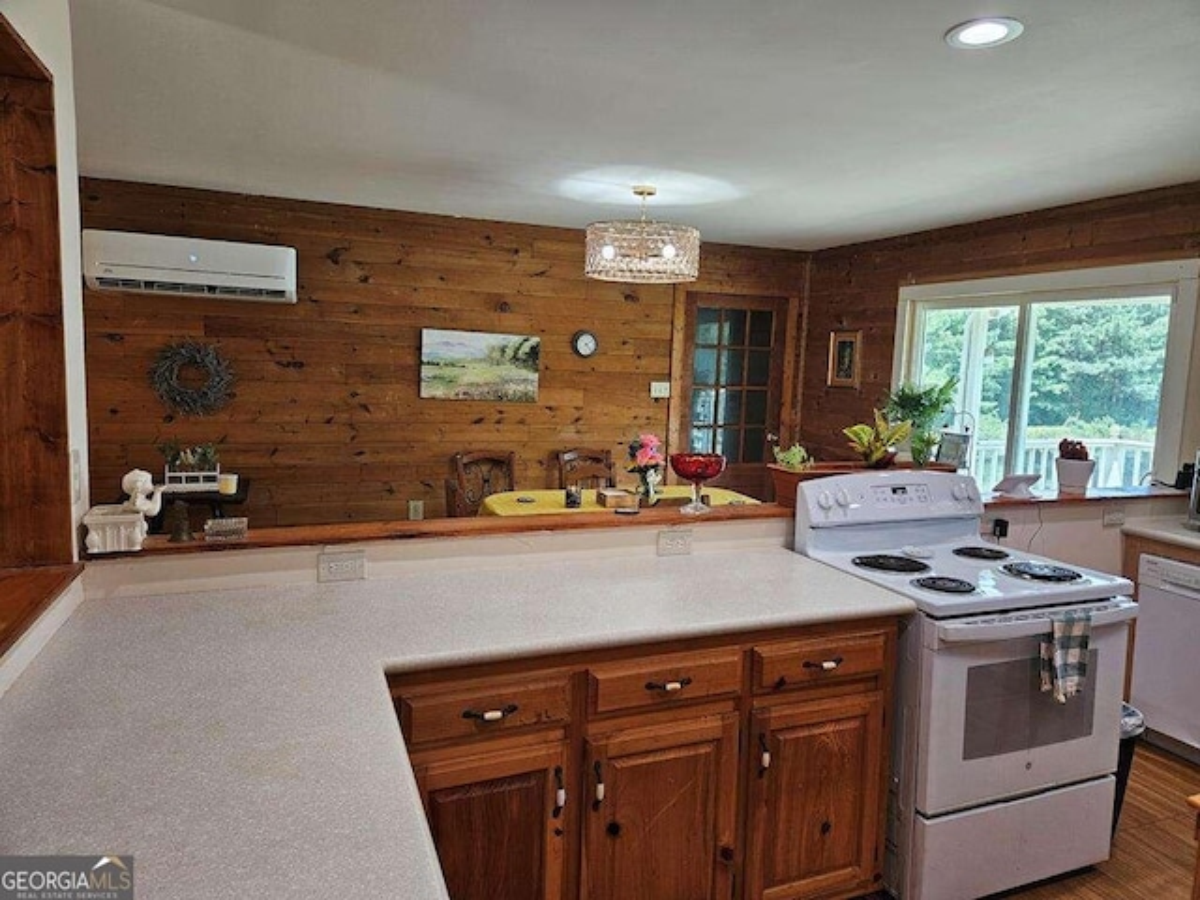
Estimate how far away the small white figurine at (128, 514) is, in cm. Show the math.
Opposite edges: (90, 554), (162, 485)
Physical span ~ 24.4 cm
Apparent span = sqrt((162 - 90)**2 + (554 - 485)**2) = 100 px
Focal length ~ 780 px
Depth = focal length * physical span / apparent span = 780 * 24.4 / 100 = 190.3 cm
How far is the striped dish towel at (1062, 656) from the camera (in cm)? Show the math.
Opposite edges: (1068, 611), (1062, 703)
Physical span ~ 25.2 cm
Apparent span = sqrt((1068 - 1062)**2 + (703 - 611)**2) = 92 px
Depth = focal length * physical span / apparent span = 780 * 25.2 / 92 = 213.7 cm
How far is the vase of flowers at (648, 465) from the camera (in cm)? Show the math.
Opposite edges: (644, 433), (647, 506)
Physical span ~ 26.8 cm
Apparent span = sqrt((647 - 644)**2 + (506 - 433)**2) = 73 px
Depth = focal length * physical span / apparent span = 780 * 26.8 / 73 = 286.4 cm
